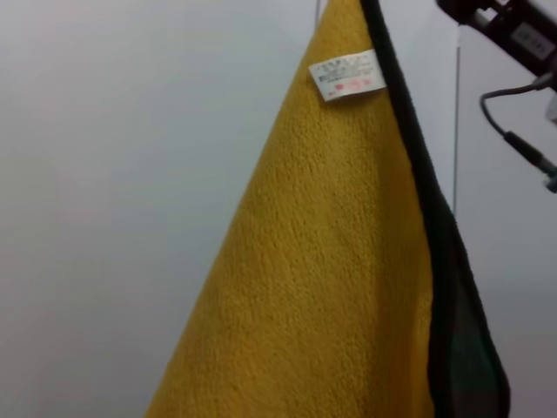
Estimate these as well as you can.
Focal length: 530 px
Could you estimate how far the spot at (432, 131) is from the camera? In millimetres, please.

865

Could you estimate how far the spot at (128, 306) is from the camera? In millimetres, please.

476

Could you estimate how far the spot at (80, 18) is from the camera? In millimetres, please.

470

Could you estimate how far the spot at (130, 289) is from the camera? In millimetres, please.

480

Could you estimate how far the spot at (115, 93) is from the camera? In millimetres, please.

485

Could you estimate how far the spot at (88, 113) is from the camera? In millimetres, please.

466

